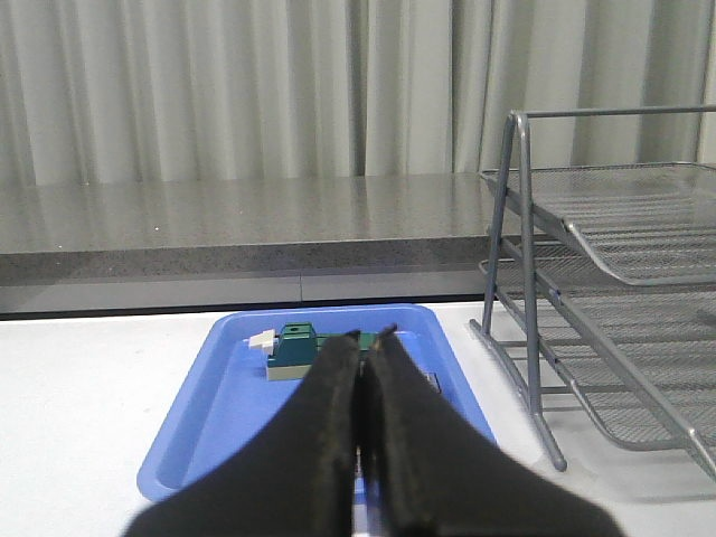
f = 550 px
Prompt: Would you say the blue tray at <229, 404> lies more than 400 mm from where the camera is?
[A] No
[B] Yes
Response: B

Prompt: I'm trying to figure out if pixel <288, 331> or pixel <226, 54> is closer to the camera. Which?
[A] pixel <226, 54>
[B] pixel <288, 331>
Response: B

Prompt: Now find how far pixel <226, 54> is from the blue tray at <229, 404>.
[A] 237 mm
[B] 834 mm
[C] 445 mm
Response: B

